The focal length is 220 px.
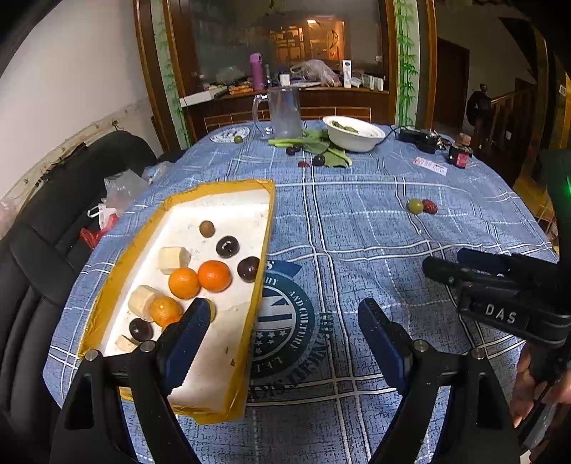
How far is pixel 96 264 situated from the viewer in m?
0.254

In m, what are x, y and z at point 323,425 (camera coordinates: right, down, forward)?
(0.031, 0.146, 0.125)

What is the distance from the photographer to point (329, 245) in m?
0.265

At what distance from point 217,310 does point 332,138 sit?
42.6 cm

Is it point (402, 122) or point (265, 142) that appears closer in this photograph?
point (265, 142)

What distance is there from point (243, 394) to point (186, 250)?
7.34 inches

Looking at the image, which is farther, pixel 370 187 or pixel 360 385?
pixel 370 187

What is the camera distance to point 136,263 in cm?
25.1

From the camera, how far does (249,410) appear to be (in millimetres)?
139

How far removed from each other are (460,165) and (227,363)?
0.629 m

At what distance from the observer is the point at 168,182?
0.414m

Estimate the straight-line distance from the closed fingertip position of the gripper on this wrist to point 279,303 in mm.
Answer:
88

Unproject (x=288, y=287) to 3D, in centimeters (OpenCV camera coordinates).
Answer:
(0.5, 4.9, 22.8)

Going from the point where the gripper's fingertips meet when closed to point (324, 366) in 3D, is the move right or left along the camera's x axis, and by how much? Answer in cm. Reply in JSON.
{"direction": "right", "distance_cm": 3.4}

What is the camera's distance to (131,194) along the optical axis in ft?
1.978

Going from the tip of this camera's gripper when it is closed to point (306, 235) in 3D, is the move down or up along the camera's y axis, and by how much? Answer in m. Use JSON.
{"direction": "up", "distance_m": 0.041}

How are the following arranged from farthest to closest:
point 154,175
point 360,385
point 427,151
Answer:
point 154,175 → point 427,151 → point 360,385

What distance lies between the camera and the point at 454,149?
15.52 inches

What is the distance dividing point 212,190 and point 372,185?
10.23 inches

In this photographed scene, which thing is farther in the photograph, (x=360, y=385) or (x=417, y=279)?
(x=417, y=279)

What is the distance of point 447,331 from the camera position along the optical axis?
0.529 feet

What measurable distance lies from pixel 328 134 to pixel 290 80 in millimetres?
876

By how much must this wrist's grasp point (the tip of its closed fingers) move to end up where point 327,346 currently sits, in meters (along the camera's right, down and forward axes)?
(0.038, 0.059, 0.044)

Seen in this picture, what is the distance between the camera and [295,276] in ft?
0.773

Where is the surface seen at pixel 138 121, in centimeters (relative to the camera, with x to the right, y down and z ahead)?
(-108.0, -88.1, 118.3)

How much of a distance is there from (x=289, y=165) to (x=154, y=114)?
1.351m

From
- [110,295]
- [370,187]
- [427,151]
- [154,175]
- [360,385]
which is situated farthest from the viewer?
[154,175]
